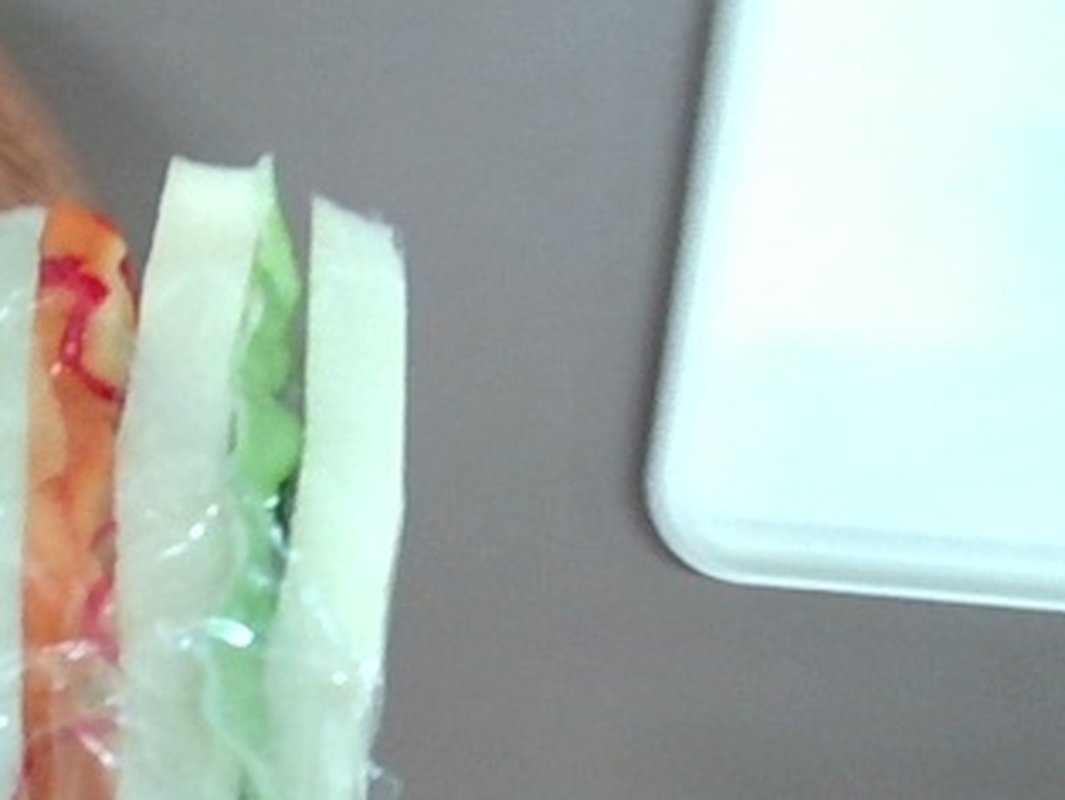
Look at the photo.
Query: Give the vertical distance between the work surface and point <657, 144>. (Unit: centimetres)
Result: 0.0 centimetres.
